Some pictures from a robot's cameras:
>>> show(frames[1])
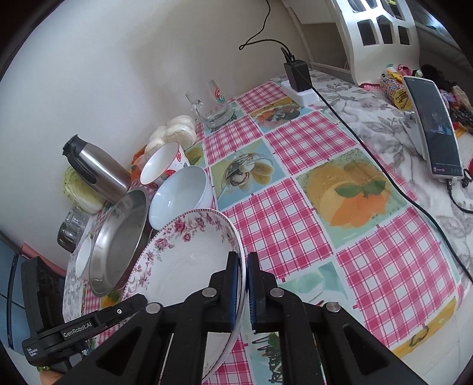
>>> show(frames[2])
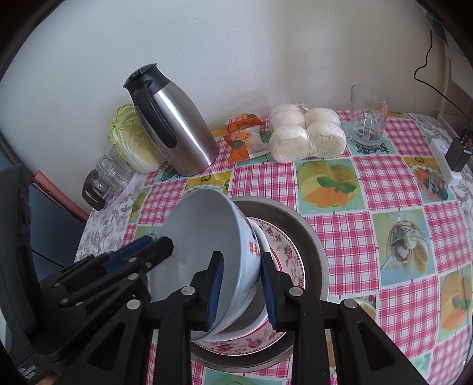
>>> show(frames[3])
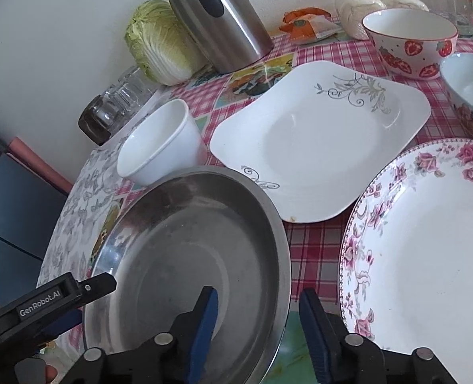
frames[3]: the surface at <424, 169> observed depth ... 13.1cm.
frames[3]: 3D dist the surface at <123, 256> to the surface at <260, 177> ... 17.9cm.
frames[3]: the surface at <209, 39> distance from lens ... 37.1cm.
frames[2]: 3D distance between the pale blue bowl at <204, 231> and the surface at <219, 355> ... 14.8cm.
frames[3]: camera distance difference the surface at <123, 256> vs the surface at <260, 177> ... 4.9cm.
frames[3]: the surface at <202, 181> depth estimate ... 22.5cm.
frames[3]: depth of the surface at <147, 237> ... 25.9cm.
